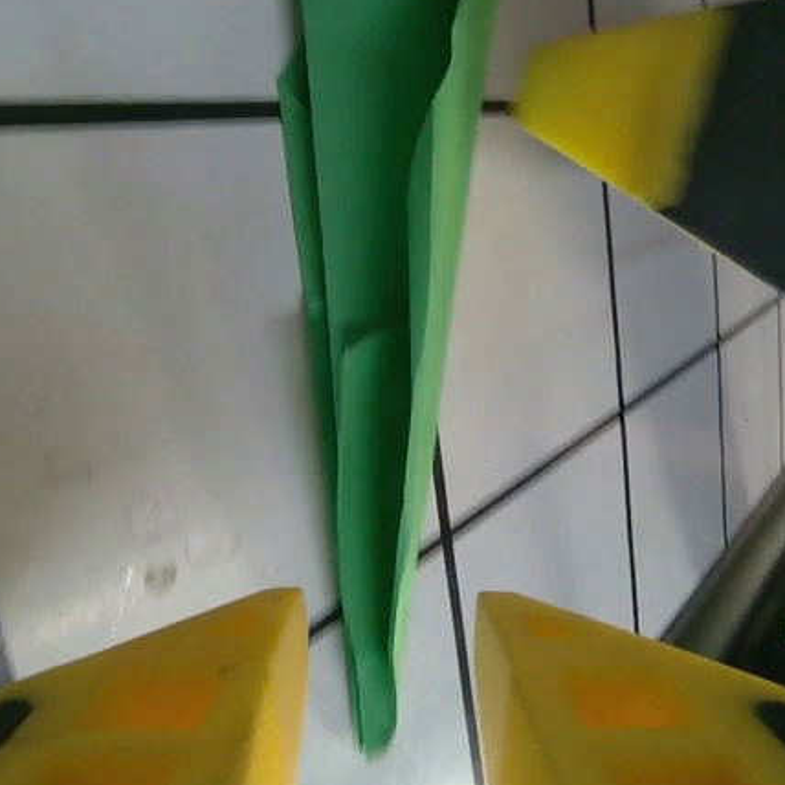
In this picture, how far from the camera is the green paper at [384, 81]? Roughly 148 millimetres from the viewpoint.
As the gripper's camera sees it, which way, up or down, to aim at the green paper? Shift up, then it points at the green paper.
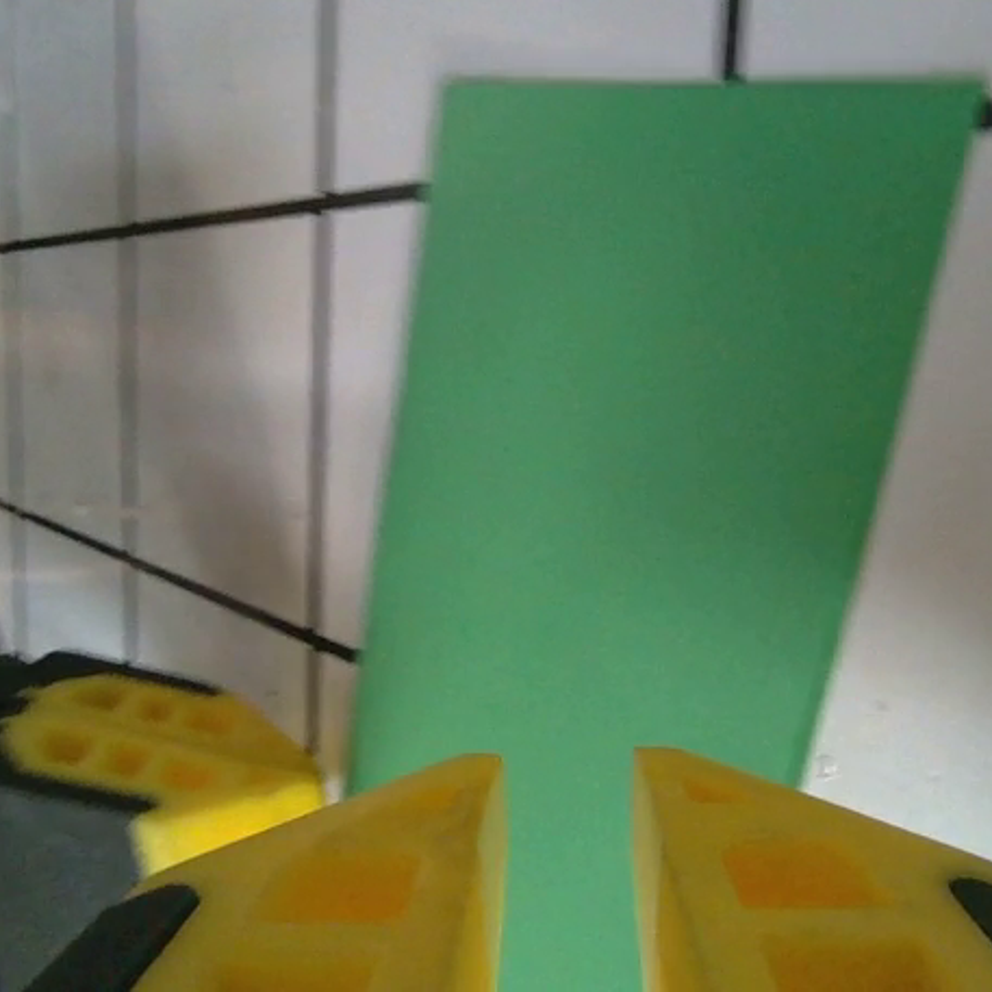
In this picture, how far from the camera is the green sheet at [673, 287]? Roughly 133 millimetres from the viewpoint.
As the gripper's camera sees it, which way, up or down, to aim at the green sheet? Shift up, then it points at the green sheet.
